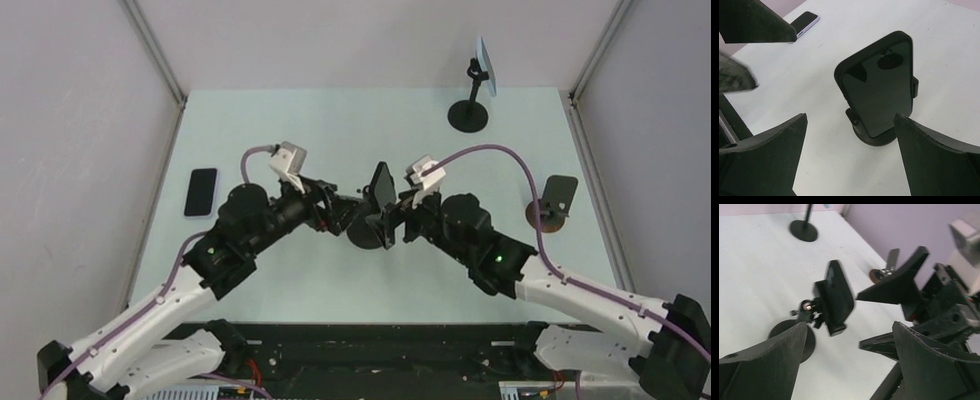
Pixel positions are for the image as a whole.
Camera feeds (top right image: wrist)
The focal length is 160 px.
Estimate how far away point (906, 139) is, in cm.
11.8
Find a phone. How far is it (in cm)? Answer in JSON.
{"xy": [880, 92], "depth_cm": 19.2}
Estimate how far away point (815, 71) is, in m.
0.47
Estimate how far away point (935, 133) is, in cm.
9.6
